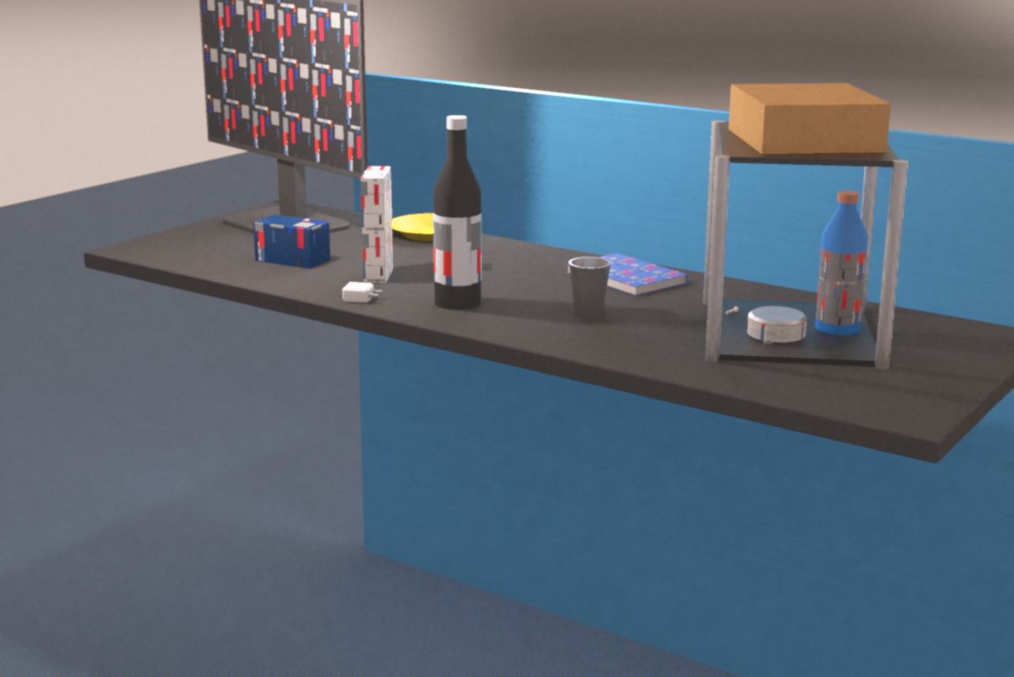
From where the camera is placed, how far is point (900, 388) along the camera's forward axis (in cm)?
197.5

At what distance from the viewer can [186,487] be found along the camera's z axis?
152.98 inches

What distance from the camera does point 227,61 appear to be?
285.2cm

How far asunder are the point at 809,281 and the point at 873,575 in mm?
579

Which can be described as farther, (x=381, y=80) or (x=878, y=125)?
(x=381, y=80)

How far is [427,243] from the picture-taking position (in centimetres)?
270.2

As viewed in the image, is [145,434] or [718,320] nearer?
[718,320]

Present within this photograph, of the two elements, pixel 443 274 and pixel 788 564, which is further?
pixel 788 564

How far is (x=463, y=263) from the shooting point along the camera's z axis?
7.500 ft

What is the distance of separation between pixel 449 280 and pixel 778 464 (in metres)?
0.879

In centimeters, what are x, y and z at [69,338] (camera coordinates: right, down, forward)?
(-153.1, -0.1, 507.7)

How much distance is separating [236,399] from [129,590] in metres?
1.238

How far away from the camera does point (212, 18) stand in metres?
2.857

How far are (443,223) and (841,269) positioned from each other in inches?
24.12

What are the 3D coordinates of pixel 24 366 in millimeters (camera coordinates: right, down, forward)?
(-1594, 93, 4793)

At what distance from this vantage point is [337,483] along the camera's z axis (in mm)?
3914

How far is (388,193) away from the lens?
245.7cm
